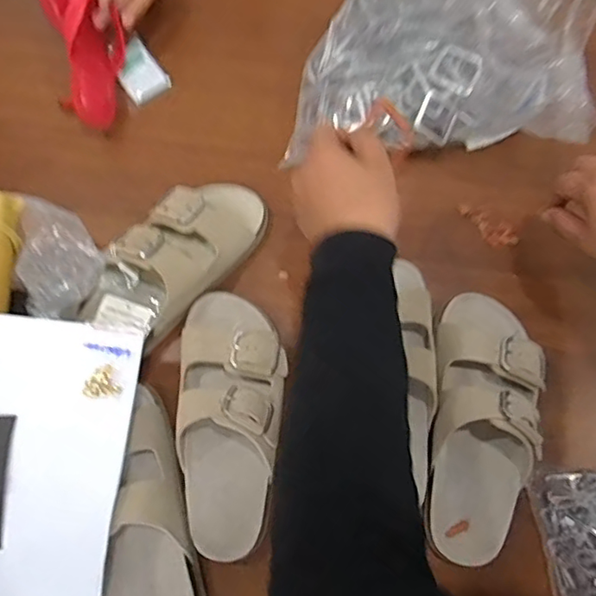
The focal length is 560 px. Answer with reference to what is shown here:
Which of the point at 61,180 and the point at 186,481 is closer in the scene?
the point at 186,481

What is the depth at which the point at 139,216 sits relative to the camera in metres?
0.62

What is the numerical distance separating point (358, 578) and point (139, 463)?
0.29 meters

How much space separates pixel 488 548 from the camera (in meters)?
0.47

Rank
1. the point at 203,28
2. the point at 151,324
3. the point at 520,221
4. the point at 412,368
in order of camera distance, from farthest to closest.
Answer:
the point at 203,28 > the point at 520,221 > the point at 151,324 > the point at 412,368

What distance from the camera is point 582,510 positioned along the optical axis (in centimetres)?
49.0

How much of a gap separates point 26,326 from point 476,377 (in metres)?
0.41

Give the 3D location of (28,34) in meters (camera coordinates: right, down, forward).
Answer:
(-0.324, -0.318, 0.679)

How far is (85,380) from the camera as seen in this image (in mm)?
481

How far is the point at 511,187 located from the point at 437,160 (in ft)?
0.29

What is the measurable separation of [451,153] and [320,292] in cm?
30.8

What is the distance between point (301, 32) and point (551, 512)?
602 millimetres

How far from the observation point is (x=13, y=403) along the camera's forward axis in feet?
1.56

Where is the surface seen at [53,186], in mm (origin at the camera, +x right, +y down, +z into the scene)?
(-270, -124, 624)

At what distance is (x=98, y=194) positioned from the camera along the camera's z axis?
0.62 metres

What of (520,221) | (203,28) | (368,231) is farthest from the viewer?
(203,28)

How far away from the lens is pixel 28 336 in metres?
0.48

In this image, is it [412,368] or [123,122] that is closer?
[412,368]

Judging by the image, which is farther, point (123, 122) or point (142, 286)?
point (123, 122)

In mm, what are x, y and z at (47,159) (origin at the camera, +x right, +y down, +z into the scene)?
(-282, -156, 635)

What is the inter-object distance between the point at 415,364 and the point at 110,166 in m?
0.40

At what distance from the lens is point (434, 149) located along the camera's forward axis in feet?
2.02

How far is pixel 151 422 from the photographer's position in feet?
1.71
